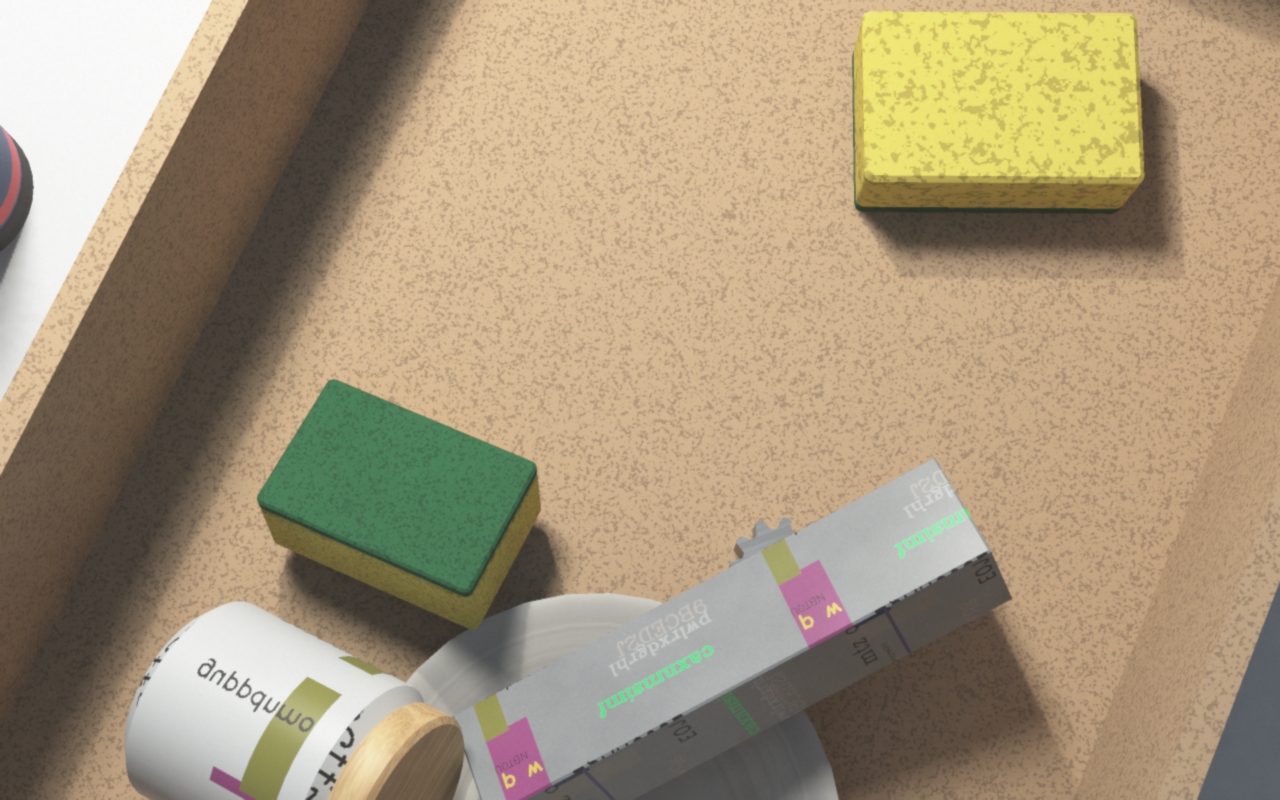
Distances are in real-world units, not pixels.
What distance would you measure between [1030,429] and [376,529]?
0.835 feet

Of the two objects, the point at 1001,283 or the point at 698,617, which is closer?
the point at 698,617

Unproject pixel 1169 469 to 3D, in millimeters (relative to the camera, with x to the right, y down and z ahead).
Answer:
(204, 27, 724)

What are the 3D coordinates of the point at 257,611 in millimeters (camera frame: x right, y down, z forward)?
(-134, 74, 659)

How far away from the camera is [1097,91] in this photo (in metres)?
0.712

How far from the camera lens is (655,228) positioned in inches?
29.30

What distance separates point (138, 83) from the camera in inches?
29.95

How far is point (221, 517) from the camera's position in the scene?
72.2cm

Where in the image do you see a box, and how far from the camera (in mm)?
(739,649), 642 mm

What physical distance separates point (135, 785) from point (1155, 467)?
39.5cm

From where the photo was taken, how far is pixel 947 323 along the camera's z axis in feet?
2.414

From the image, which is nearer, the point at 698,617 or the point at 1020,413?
the point at 698,617

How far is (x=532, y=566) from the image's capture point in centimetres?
71.7

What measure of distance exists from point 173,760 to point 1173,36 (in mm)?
476

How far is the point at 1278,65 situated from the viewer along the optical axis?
75.7 centimetres

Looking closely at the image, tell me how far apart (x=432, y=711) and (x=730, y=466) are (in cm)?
16.0

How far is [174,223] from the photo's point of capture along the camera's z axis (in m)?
0.661

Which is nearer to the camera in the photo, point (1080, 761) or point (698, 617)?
point (698, 617)
